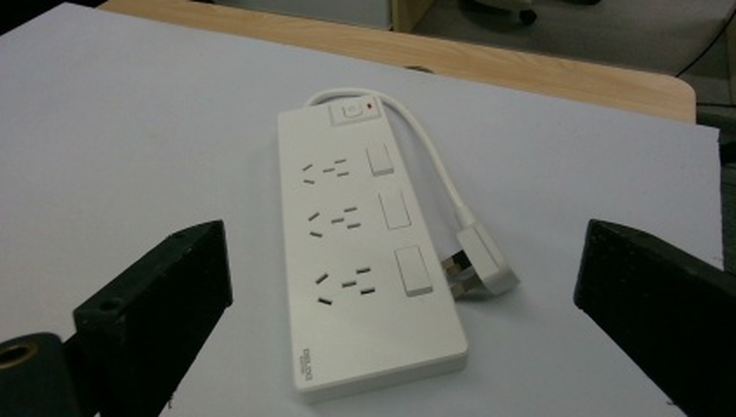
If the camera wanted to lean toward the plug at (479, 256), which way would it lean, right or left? right
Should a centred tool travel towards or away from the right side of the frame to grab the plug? towards
